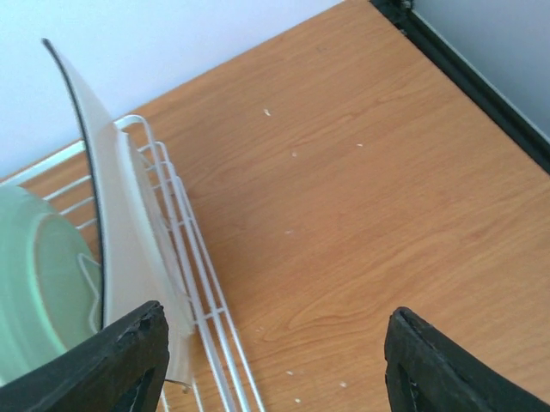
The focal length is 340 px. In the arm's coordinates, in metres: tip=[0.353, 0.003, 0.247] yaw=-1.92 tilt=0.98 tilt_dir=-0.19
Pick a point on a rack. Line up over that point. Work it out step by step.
Rack: at (239, 395)
Spot straight below the gripper: (343, 358)
Gap right in the image ≈ -0.096 m
Gap up in the image ≈ -0.030 m
Image right, in the arm's axes = (cos(yaw), sin(yaw)) = (cos(-1.92), sin(-1.92)) = (-0.342, -0.940)
Image up, in the arm's axes = (-sin(yaw), cos(yaw)) = (0.940, -0.342)
Move = gap right · image right + gap up · image up = -0.096 · (-0.342, -0.940) + (-0.030) · (0.940, -0.342) = (0.005, 0.101) m
Goal = tip + move = (0.353, 0.003) + (0.005, 0.101) = (0.358, 0.104) m
Length of the move = √(0.005² + 0.101²) = 0.101 m
Lined up to begin with (within 0.02 m)? 0.101 ≥ 0.02, so no
